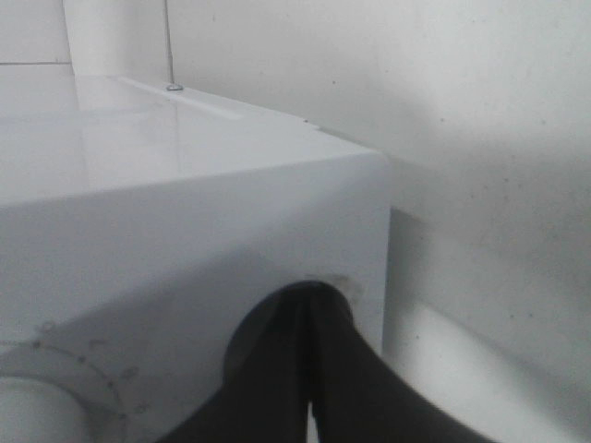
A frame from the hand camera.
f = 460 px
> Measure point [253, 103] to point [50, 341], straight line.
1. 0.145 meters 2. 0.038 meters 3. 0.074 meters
1. 0.145 meters
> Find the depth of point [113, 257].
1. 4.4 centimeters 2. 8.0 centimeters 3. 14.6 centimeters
2. 8.0 centimeters
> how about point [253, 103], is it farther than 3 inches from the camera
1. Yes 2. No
1. Yes
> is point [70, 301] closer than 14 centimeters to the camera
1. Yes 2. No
1. Yes
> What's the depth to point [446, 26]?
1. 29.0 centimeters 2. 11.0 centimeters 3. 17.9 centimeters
2. 11.0 centimeters
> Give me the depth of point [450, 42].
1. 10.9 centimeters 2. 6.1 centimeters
1. 10.9 centimeters
